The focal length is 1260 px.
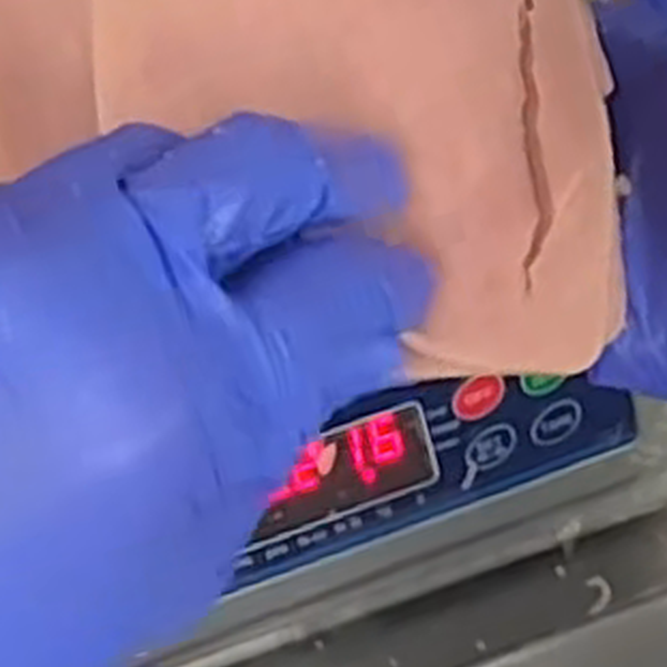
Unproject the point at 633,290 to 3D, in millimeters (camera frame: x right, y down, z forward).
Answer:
(57, -8, 237)

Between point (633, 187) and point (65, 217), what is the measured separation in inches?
4.69

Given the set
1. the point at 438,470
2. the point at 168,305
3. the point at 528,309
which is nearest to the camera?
the point at 168,305

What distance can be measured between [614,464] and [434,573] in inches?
3.00

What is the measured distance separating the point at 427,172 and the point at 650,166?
4.4cm

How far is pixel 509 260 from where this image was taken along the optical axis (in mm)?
221

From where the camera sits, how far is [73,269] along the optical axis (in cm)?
15.6

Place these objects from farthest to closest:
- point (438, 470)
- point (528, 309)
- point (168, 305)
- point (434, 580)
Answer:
point (434, 580), point (438, 470), point (528, 309), point (168, 305)

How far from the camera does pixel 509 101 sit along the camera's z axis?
0.226 meters

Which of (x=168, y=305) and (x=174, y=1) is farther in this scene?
(x=174, y=1)

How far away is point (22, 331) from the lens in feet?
0.494

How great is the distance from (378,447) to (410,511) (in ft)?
0.078

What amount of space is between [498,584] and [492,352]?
0.243 metres

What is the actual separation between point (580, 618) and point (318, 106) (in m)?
0.249

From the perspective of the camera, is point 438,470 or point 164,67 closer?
point 164,67

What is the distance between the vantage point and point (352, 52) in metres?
0.232

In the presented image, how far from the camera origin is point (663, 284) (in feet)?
0.770

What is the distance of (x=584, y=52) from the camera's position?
0.220 m

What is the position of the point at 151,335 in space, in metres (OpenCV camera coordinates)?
(-0.022, 0.000, 0.156)

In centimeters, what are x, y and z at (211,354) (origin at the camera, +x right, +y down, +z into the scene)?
(-1.5, 0.3, 15.9)

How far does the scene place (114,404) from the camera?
152 mm

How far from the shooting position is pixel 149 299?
157 mm

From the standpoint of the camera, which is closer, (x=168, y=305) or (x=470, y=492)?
(x=168, y=305)
